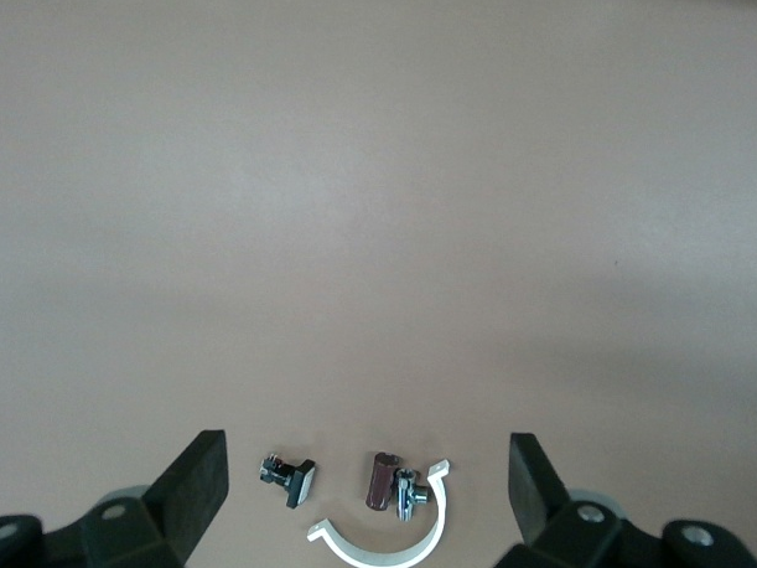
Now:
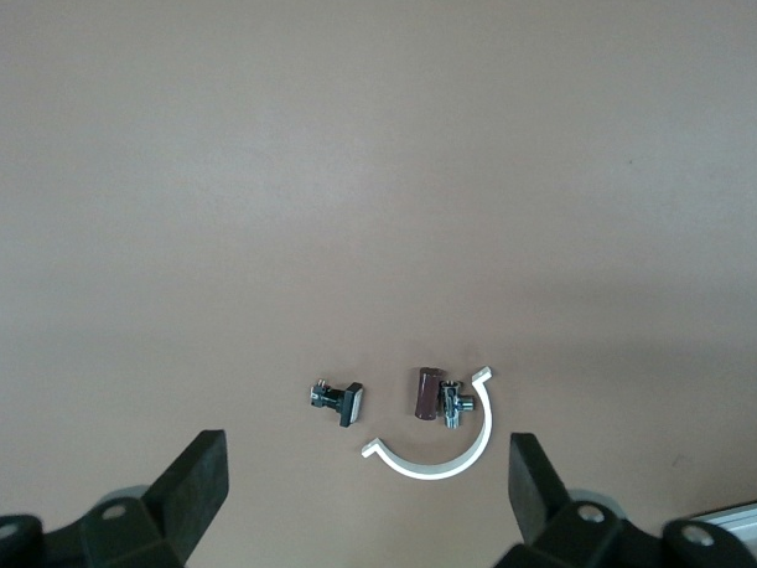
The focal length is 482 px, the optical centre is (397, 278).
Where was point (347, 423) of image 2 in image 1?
[294, 504]
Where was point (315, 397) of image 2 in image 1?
[264, 472]
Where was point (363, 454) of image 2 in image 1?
[309, 537]
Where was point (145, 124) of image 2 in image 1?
[115, 172]
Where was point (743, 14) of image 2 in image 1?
[746, 122]
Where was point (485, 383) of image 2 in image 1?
[442, 478]
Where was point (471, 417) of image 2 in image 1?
[425, 508]
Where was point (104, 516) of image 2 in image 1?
on the gripper
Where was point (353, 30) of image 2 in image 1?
[336, 97]
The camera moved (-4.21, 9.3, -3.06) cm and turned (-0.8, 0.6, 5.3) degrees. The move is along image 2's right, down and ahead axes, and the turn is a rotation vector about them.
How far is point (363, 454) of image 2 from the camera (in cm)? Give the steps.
Same point in image 1: (309, 537)
Lens distortion: small
Without the rotation = (309, 537) rotated by (0.8, -0.6, -5.3) degrees = (328, 536)
Disparity in y = 536 − 454 = 82 px
Pixels from centre = 536 − 278 = 258 px
Depth = (focal length × move down − pixels from centre × move ahead) ÷ disparity = (482 × 9.3 − 258 × (-3.06)) ÷ 82 = (4482.6 − (-789.48)) ÷ 82 = 5272.08 ÷ 82 = 64.3 cm
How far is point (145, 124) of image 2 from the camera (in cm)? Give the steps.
Same point in image 1: (115, 172)
Lens distortion: small
Without the rotation = (115, 172) rotated by (0.8, -0.6, -5.3) degrees = (98, 191)
Disparity in y = 191 − 124 = 67 px
Pixels from centre = 191 − 278 = -87 px
Depth = (focal length × move down − pixels from centre × move ahead) ÷ disparity = (482 × 9.3 − (-87) × (-3.06)) ÷ 67 = (4482.6 − 266.22) ÷ 67 = 4216.38 ÷ 67 = 62.9 cm
